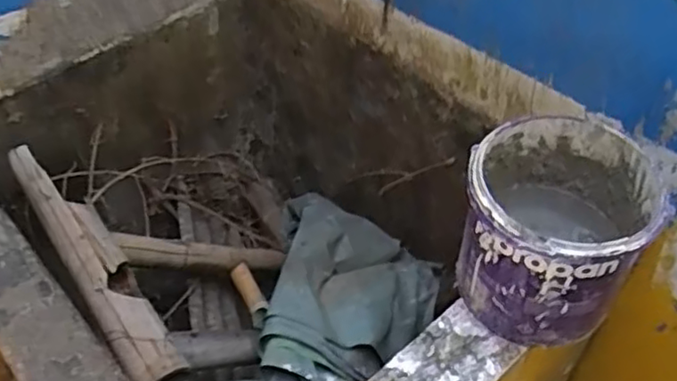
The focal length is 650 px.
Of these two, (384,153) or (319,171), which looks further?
(319,171)

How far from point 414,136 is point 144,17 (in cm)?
52.5

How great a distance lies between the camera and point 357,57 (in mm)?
1178

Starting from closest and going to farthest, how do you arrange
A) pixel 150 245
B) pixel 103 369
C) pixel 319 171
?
pixel 103 369 → pixel 150 245 → pixel 319 171

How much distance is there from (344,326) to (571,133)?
0.502 m

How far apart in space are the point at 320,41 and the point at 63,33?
0.456 meters

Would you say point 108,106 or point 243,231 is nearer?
point 108,106

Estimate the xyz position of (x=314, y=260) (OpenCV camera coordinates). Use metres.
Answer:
(-0.041, 0.118, 1.095)

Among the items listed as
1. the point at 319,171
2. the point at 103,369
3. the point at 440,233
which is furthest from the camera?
the point at 319,171

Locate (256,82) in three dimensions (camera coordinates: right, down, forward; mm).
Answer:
(-184, -242, 1452)

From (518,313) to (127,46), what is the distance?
829mm

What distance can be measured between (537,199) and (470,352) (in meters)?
0.202

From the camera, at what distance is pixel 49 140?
1138 millimetres

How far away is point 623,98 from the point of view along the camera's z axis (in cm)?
81.4

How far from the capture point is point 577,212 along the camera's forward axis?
77.0cm

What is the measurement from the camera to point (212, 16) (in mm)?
1242

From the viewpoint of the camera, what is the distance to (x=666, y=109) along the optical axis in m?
0.773

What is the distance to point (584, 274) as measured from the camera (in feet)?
2.020

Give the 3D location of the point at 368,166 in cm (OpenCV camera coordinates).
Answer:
(6.1, -4.8, 132.1)

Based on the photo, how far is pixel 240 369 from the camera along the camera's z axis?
1138mm

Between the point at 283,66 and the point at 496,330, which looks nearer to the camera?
the point at 496,330

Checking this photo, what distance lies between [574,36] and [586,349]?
52.8 centimetres

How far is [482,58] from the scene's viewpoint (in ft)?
3.091
